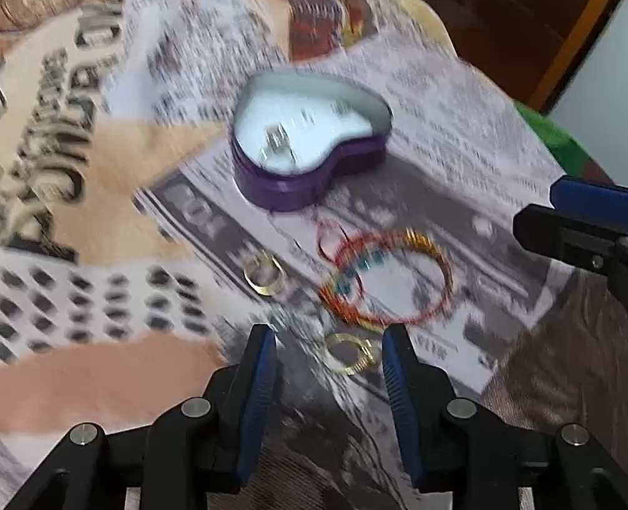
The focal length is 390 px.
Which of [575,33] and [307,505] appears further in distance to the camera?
[575,33]

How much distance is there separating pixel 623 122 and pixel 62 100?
129.2 centimetres

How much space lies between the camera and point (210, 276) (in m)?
0.185

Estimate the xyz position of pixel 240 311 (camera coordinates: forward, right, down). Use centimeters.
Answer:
(17.6, -3.5, 2.6)

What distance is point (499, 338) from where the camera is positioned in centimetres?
17.5

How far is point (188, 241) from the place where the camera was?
195 millimetres

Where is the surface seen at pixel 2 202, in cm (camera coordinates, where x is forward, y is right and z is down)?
(16.3, -17.8, -2.7)

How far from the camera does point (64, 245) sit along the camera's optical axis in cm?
15.7

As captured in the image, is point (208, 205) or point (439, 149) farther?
point (439, 149)

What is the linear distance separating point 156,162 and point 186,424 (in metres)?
0.189

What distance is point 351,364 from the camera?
0.548 ft

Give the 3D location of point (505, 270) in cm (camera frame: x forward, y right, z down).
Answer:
(19.7, 10.8, 1.0)

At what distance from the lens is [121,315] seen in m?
0.150

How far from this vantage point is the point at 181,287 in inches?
6.75

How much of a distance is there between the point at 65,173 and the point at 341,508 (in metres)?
0.205

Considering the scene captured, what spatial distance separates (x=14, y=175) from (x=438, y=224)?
260 mm

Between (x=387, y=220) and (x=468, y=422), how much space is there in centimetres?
15.2

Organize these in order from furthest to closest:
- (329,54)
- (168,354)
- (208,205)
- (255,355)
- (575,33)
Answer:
(575,33), (329,54), (208,205), (168,354), (255,355)

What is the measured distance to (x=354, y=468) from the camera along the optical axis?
0.133 metres

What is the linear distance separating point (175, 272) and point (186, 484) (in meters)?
0.131

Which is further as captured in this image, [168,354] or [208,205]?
[208,205]

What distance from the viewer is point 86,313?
148 millimetres

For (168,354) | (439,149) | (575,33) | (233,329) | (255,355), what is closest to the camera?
(255,355)
